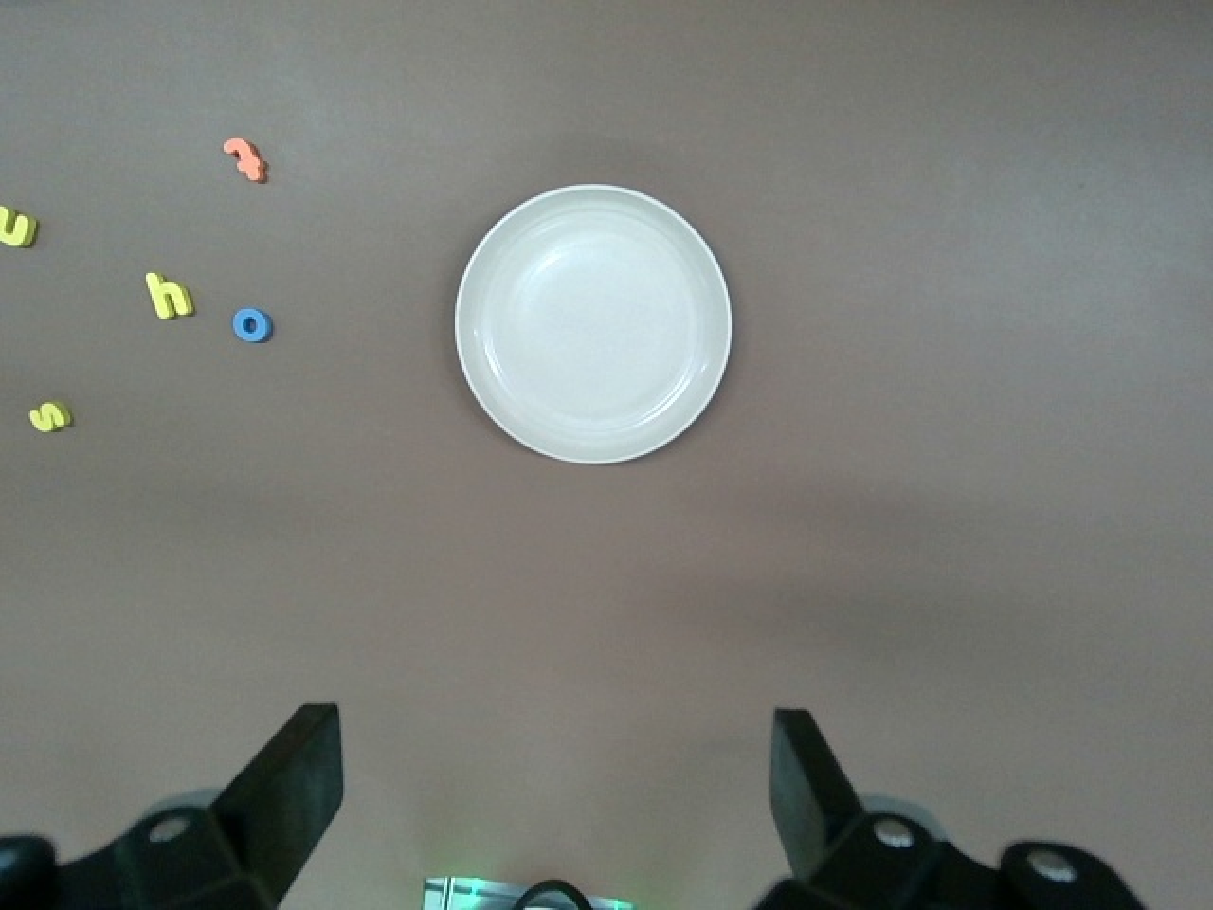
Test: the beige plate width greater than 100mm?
yep

